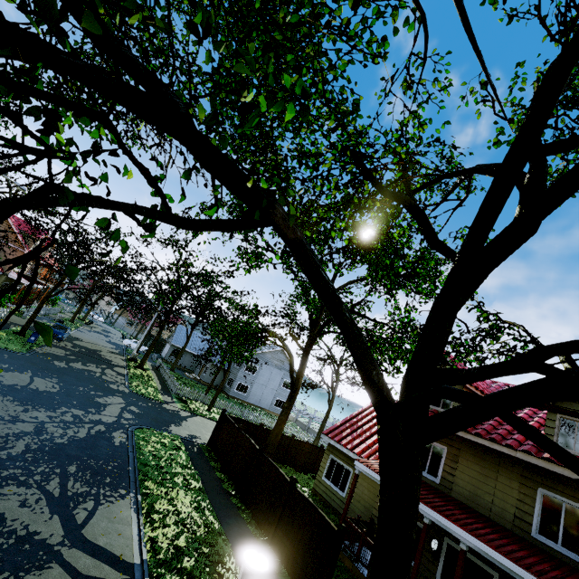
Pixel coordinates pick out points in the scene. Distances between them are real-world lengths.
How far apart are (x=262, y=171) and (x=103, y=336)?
49866 millimetres

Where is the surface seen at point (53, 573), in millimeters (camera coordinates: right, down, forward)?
(-4935, 5939, 6062)

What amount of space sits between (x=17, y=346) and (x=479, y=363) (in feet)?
91.2

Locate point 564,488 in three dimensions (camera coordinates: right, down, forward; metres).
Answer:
(8.38, 6.09, 8.84)

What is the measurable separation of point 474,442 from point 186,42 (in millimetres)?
27702

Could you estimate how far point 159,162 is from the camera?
24.4ft

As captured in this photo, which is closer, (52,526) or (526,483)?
(52,526)

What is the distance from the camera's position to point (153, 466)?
40.2 feet

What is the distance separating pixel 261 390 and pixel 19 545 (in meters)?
38.2

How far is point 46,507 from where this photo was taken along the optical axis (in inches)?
302

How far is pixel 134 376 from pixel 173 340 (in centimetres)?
2190

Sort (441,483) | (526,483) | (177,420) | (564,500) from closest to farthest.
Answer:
(564,500) < (526,483) < (441,483) < (177,420)

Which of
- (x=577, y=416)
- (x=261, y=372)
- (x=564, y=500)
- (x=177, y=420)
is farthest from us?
(x=261, y=372)

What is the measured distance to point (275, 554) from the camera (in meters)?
9.91

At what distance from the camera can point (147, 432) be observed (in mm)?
15633

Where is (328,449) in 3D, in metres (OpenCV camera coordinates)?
(2.41, 9.76, 17.70)

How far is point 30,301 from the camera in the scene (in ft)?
124

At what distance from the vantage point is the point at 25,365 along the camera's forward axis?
689 inches

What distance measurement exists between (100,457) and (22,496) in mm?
3763

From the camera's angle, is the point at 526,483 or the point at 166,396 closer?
the point at 526,483

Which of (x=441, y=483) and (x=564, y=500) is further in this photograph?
(x=441, y=483)

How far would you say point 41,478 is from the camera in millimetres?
8656

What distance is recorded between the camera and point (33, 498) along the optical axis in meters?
7.79
